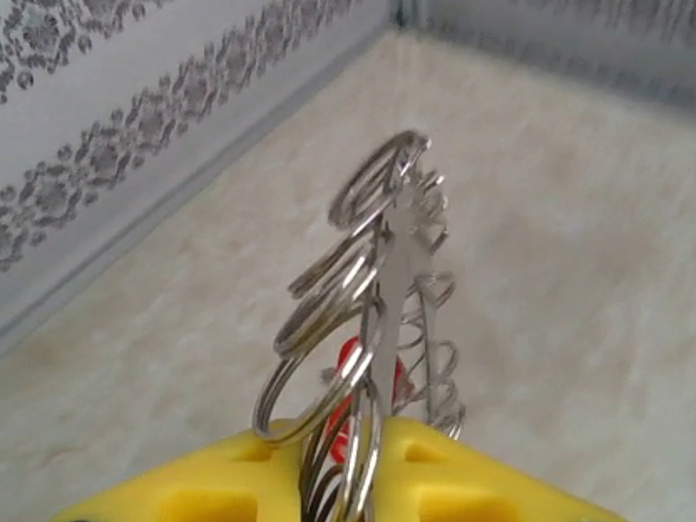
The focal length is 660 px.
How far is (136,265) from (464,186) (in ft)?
1.04

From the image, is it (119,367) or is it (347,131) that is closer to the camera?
(119,367)

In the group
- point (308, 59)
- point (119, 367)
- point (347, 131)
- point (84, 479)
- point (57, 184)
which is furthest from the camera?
point (308, 59)

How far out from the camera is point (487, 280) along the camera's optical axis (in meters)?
0.55

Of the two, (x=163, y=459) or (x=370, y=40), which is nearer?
(x=163, y=459)

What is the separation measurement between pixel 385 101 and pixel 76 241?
35.5 centimetres

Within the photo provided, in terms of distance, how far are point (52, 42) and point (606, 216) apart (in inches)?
19.32

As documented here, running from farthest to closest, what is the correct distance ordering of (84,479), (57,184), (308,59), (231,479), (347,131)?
(308,59), (347,131), (57,184), (84,479), (231,479)

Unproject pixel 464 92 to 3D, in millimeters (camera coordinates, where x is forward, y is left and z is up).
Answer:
(716, -128, 185)

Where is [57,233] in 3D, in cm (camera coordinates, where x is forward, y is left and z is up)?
(59.6, 26.6, 2.5)

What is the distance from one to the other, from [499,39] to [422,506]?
0.83 m

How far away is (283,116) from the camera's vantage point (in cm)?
72.7

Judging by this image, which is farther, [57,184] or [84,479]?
[57,184]

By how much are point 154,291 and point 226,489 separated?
534 mm

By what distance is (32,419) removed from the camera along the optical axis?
1.688 ft

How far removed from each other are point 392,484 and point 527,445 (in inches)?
16.46

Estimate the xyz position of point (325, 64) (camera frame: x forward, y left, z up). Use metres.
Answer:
(0.792, 0.028, 0.241)

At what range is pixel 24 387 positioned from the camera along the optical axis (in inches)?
21.00

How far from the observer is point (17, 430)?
509 millimetres

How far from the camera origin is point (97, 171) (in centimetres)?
60.3

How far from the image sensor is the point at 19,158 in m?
0.53

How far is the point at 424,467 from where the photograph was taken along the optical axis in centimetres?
7.8

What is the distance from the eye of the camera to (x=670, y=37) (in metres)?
0.68
